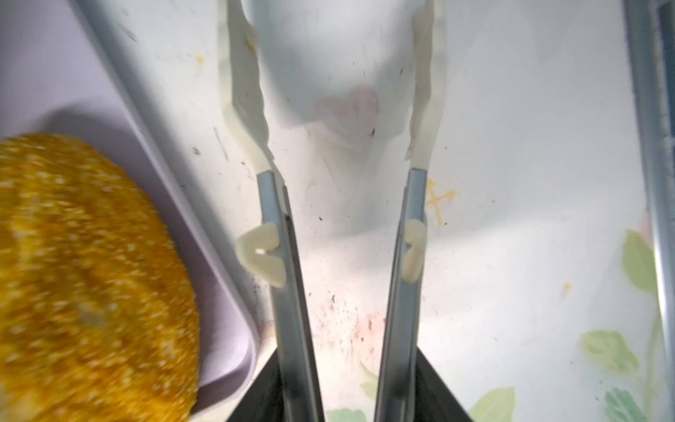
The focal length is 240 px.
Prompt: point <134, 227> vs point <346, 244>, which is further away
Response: Point <346, 244>.

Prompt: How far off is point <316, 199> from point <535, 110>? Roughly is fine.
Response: ~129 mm.

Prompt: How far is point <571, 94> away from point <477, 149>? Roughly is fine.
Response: ~55 mm.

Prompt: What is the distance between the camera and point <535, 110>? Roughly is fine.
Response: ~130 mm.

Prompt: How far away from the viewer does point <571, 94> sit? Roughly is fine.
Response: ~129 mm.

